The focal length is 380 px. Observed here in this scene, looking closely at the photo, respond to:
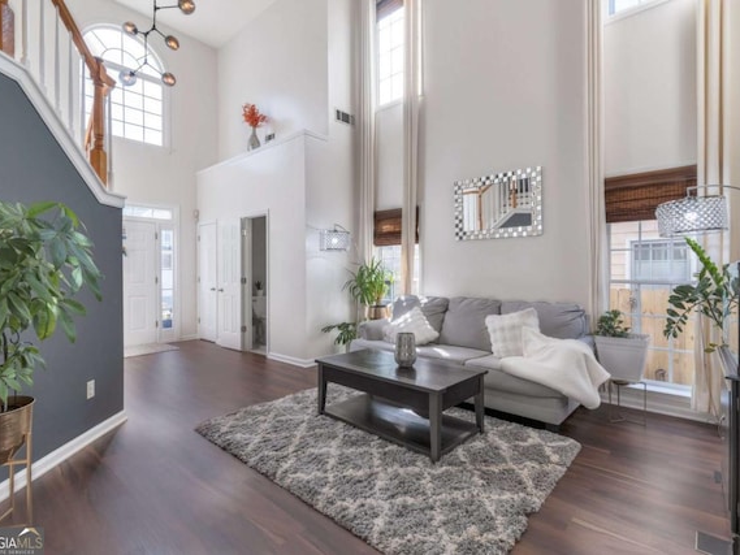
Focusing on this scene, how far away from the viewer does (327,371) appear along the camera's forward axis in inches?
123

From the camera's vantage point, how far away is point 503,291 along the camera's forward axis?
13.6 ft

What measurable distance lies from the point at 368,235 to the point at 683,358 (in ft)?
12.2

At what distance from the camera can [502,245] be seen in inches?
164

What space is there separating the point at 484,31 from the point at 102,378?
4.96 m

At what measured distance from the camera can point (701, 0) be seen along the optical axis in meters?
2.93

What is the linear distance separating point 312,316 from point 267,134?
3233 millimetres

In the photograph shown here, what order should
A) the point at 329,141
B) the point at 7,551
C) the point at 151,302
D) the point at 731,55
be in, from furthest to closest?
the point at 151,302, the point at 329,141, the point at 731,55, the point at 7,551

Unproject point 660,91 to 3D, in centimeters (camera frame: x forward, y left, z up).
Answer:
(322, -247, 158)

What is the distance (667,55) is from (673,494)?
3.36m

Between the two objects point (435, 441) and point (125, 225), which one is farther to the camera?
point (125, 225)

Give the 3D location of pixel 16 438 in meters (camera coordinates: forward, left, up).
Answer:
(1.76, 1.59, -0.72)

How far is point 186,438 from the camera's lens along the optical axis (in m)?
2.86

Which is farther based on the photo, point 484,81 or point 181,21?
point 181,21

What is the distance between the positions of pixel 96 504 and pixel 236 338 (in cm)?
408

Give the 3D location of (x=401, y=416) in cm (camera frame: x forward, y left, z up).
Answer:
(303, -25, -110)

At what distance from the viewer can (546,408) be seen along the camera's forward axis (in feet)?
9.38

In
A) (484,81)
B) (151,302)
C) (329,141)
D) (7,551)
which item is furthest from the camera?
(151,302)

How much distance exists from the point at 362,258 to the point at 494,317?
7.82ft

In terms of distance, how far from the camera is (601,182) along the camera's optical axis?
3.47 meters

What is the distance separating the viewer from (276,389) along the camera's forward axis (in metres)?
3.98

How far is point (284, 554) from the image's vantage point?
1692 mm

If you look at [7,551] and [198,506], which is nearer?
[7,551]
